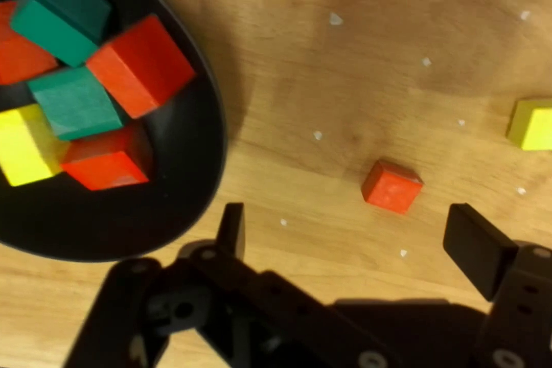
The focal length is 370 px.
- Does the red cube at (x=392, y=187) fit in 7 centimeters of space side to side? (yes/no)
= Yes
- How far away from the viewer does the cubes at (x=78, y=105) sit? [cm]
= 20.8
